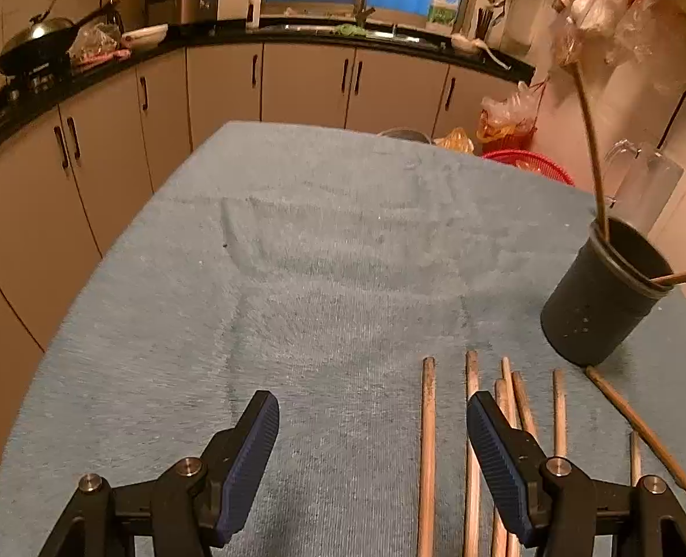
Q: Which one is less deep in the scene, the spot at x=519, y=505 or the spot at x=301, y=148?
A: The spot at x=519, y=505 is closest.
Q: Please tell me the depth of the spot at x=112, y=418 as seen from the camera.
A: 0.168 metres from the camera.
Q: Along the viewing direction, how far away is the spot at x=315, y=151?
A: About 0.432 metres from the camera.
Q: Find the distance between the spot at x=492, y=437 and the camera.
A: It's about 0.084 metres away.
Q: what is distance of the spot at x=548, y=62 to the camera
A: 0.975 metres.
